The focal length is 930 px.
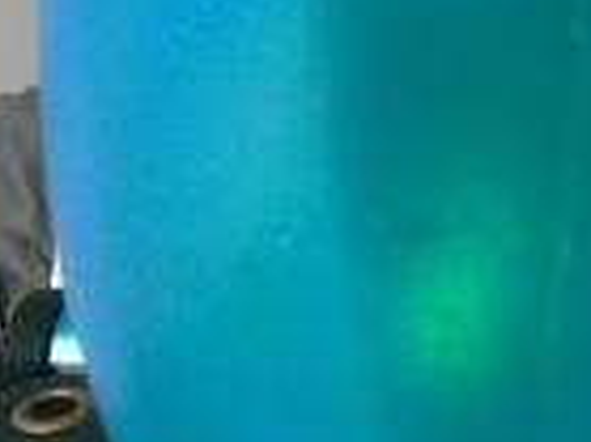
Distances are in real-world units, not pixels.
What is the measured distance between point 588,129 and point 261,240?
1.9 cm

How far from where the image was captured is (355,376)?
0.170 feet

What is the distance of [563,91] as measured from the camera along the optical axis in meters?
0.044

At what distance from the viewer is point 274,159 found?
0.050 meters

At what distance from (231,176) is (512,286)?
0.64 inches

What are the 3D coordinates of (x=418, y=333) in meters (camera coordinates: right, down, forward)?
(0.007, 0.006, 0.050)

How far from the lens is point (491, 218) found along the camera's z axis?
47 mm

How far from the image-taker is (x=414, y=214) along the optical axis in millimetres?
47

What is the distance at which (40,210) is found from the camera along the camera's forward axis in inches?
16.07

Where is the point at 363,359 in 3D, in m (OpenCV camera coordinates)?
(0.004, 0.008, 0.051)

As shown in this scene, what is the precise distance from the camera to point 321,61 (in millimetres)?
47

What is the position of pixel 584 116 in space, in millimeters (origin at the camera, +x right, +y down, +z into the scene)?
(14, -5, 45)

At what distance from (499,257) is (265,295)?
0.53 inches

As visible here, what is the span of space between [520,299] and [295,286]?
0.040ft

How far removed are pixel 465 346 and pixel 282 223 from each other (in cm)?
1.2

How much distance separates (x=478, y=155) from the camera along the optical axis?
0.046 metres

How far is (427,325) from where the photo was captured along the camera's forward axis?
4.9 cm
